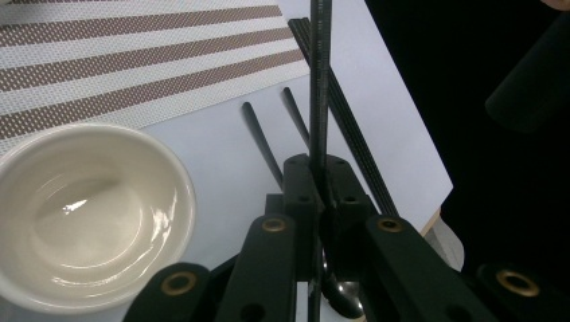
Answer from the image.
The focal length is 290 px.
Depth-wise, of the surface at x=82, y=81 and the surface at x=291, y=15, the nearer is the surface at x=82, y=81.
The camera is separated from the chopstick @ x=320, y=101 by 90 millimetres.
Seen from the camera, of the surface at x=393, y=167 and the surface at x=217, y=94 the further one is the surface at x=393, y=167.
In this image, the depth of the surface at x=117, y=302 is roughly 94 millimetres.
Measured in 3D, the distance from the chopstick @ x=320, y=101 to the surface at x=370, y=110 is 249 millimetres.
From the viewpoint of this photo, the surface at x=112, y=63 is 175 millimetres away.
In camera coordinates, the surface at x=370, y=110 has a depth of 322 millimetres.
Measured point to point, the surface at x=112, y=63 and the surface at x=82, y=81 are 21 millimetres apart.
